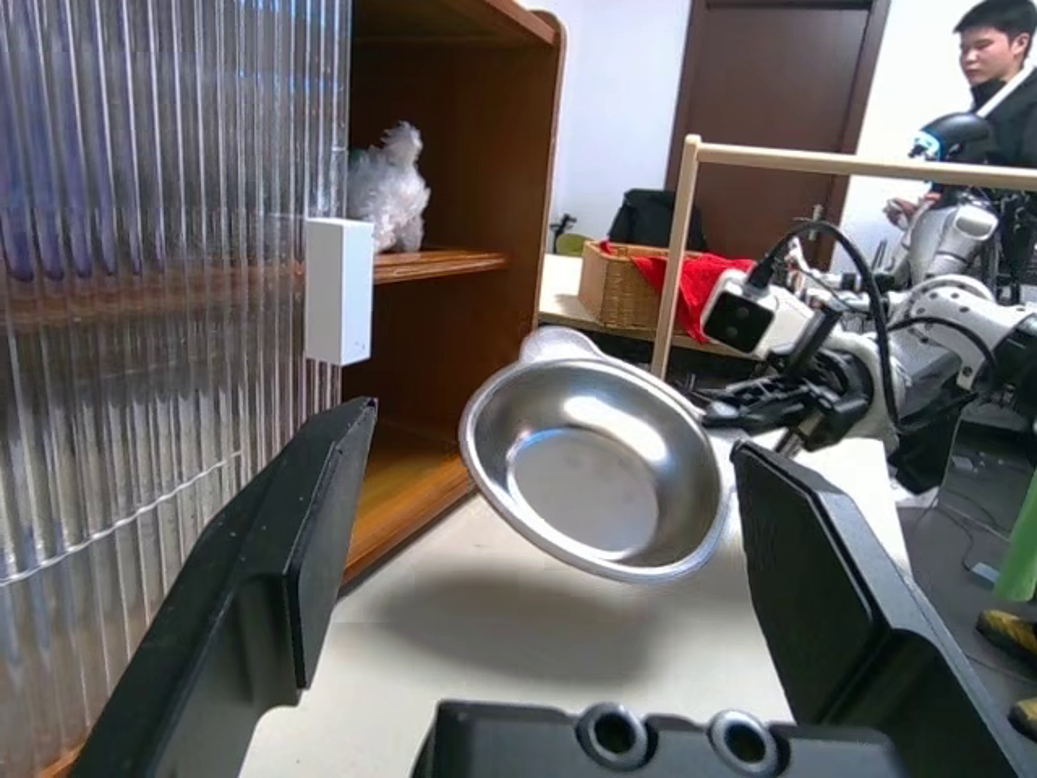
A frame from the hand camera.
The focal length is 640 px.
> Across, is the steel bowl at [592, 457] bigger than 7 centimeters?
yes
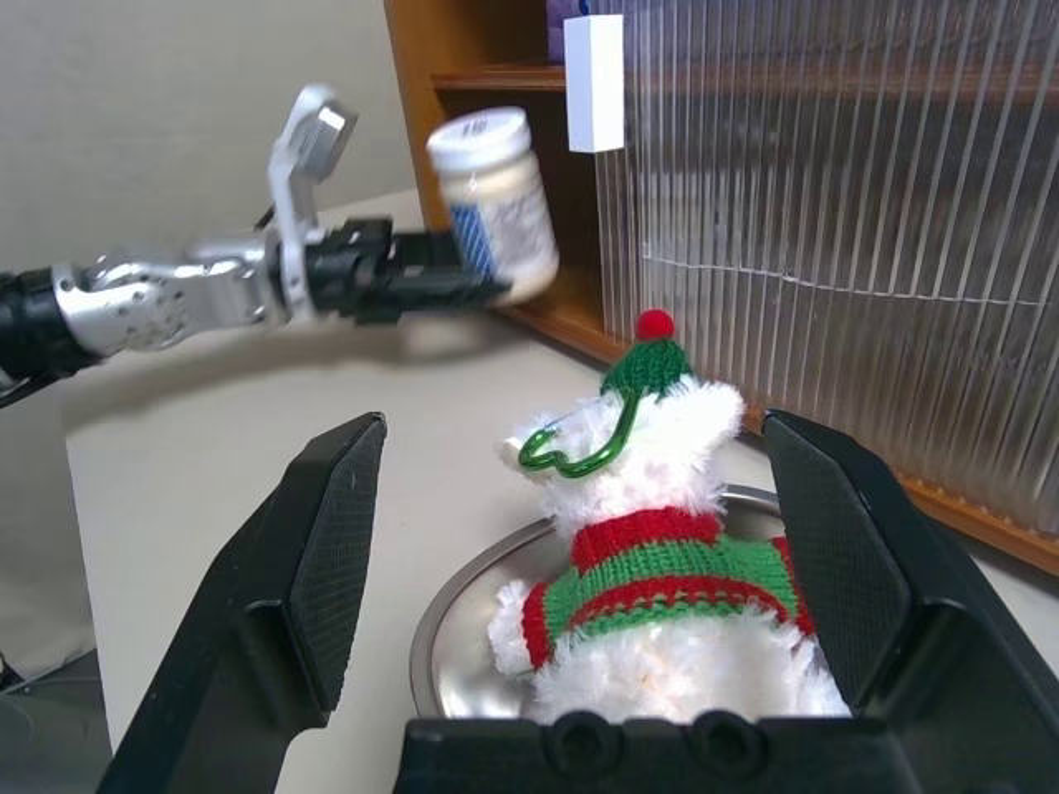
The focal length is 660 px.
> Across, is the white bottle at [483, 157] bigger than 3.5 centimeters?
yes
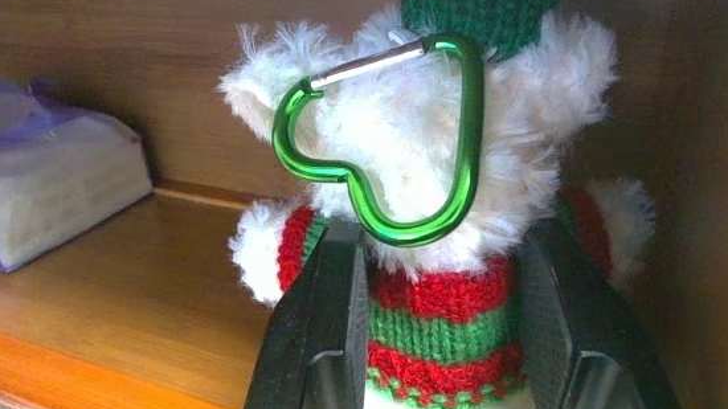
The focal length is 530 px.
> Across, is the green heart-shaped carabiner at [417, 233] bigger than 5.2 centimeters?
no
